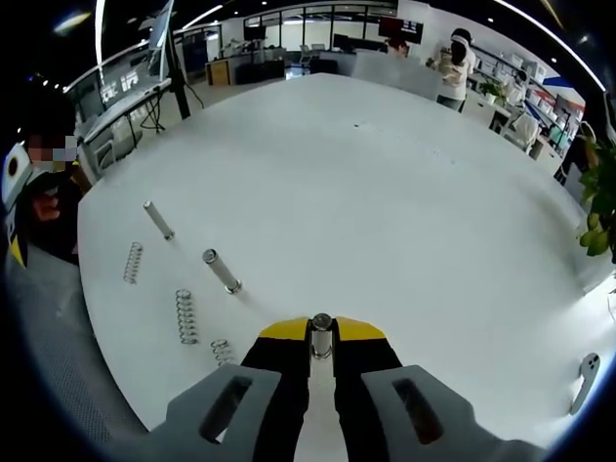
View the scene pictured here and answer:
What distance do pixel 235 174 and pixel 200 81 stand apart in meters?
6.758

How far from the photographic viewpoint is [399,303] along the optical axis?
0.172m

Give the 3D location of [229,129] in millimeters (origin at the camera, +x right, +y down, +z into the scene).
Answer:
(-176, -226, 402)

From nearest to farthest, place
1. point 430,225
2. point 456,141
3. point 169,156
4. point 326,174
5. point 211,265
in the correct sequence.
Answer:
point 211,265 → point 430,225 → point 326,174 → point 169,156 → point 456,141

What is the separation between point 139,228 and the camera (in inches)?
9.08

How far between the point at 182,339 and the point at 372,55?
1.207 metres

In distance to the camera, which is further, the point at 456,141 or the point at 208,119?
the point at 208,119

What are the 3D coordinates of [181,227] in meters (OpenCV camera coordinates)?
(-0.162, -0.004, 0.230)

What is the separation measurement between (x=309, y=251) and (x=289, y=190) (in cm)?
9.6

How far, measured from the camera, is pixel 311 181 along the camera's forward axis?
27.9 cm

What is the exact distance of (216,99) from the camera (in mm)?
3236

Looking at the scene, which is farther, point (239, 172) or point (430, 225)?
point (239, 172)

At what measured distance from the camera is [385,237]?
21.8cm

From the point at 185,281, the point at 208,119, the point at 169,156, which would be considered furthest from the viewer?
the point at 208,119

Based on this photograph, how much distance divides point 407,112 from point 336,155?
392 mm

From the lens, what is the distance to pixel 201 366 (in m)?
0.135

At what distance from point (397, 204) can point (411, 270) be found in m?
0.095

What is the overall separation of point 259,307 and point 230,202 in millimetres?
143

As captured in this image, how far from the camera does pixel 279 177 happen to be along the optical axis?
0.285 metres

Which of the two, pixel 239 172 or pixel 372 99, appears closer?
pixel 239 172

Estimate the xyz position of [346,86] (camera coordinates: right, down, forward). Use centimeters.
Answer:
(14.6, -57.4, 67.1)

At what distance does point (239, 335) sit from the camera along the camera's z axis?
15.6 cm

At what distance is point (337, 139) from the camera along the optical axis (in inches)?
14.06
